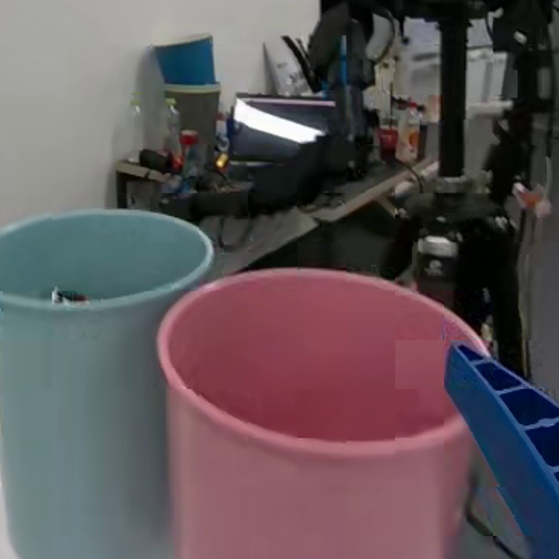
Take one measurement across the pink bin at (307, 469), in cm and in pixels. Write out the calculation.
Actual size ≈ 13.5 cm
Edges: (172, 476), (467, 476)
Size in pixels = 467 − 172 = 295 px
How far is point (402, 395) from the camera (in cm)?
34.9
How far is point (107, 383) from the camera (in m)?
0.354
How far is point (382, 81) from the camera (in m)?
2.771
